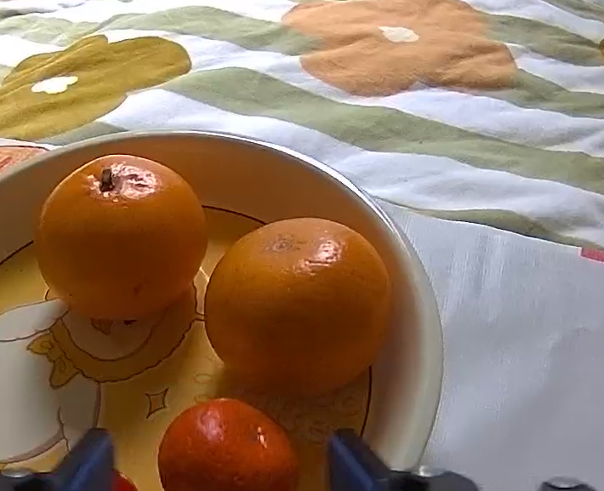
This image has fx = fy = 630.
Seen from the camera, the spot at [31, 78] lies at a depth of 28 in.
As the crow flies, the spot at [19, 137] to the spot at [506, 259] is 21 in.
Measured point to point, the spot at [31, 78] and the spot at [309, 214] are 24 in apart.
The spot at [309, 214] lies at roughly 9 in from the camera.
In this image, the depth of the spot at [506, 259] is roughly 10 in.
